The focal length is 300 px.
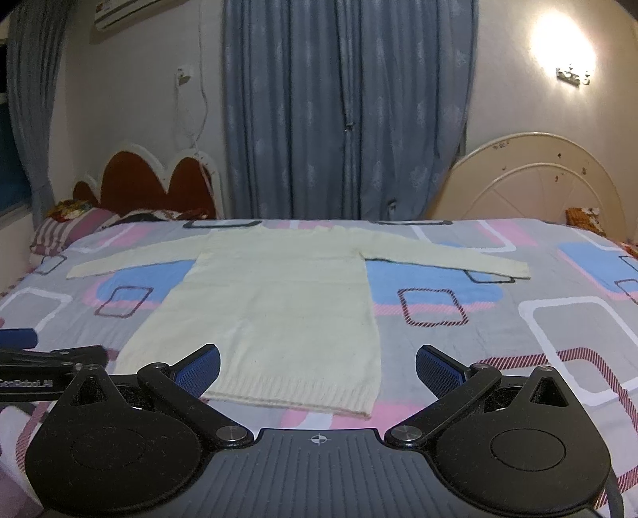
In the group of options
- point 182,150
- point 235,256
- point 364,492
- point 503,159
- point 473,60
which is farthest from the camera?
point 182,150

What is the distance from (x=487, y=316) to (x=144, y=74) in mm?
2244

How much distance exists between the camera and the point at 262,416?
0.801 ft

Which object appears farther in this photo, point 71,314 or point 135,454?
point 71,314

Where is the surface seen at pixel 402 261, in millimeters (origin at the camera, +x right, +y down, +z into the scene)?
(154, -30, 526)

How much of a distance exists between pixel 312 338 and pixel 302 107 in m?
1.428

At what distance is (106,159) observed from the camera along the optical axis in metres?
1.621

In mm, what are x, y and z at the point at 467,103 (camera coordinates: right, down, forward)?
(777, -907, 1204)

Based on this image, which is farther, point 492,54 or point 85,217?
point 85,217

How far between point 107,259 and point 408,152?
55.62 inches

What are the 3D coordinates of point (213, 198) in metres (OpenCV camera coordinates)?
(-0.638, -0.487, 1.685)

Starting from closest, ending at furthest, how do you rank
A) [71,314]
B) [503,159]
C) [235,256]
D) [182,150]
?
[71,314] < [235,256] < [503,159] < [182,150]

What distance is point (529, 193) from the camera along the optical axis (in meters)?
1.431

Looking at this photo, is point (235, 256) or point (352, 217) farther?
point (352, 217)

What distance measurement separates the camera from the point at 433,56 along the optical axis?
45.18 inches

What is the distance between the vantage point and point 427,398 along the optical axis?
0.824ft

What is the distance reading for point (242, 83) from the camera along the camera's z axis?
4.362 feet

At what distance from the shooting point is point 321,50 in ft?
4.064

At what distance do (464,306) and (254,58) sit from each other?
1595 mm

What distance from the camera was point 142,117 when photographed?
1.509 meters

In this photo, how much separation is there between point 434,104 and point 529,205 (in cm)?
86.3

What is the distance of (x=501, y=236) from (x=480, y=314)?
0.388 m

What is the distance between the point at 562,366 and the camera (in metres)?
0.246
